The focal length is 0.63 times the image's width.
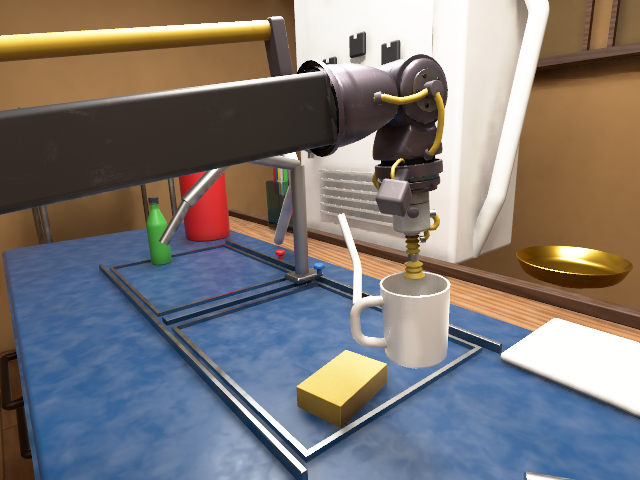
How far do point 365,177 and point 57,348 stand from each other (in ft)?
3.270

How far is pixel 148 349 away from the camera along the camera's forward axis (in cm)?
79.2

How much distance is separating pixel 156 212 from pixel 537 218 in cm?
193.3

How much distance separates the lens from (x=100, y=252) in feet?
4.971

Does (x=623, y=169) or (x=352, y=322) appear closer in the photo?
(x=352, y=322)

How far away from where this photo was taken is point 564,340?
73.7cm

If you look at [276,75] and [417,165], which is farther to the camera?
[417,165]

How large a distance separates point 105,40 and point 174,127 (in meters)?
0.071

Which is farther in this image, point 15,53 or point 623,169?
point 623,169

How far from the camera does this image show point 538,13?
1077 mm

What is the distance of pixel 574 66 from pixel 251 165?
226.3 centimetres

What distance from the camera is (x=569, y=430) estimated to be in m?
0.542

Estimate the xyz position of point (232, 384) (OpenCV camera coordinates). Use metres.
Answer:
(-0.141, 0.232, 0.654)

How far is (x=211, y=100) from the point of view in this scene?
29.5cm

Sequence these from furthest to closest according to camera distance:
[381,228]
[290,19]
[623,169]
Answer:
1. [290,19]
2. [623,169]
3. [381,228]

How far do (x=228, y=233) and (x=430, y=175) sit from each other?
1370mm

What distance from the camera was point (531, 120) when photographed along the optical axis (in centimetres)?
214.6

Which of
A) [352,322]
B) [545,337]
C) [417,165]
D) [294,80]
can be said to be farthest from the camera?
[545,337]

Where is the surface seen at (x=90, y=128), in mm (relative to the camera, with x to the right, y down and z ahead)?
(-148, -72, 263)

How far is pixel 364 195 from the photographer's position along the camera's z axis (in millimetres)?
1419

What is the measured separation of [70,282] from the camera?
3.920 feet

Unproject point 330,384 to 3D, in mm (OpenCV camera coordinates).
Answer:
(15, 213, 601)

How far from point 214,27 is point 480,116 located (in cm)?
101.2
